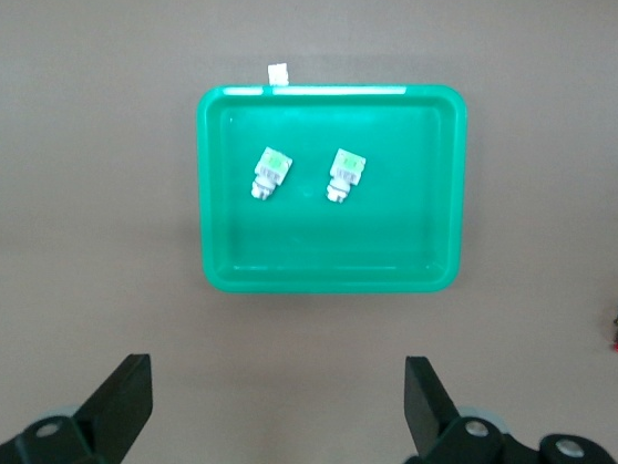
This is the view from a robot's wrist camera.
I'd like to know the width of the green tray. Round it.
Around 33 centimetres
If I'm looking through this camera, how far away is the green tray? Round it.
Around 59 centimetres
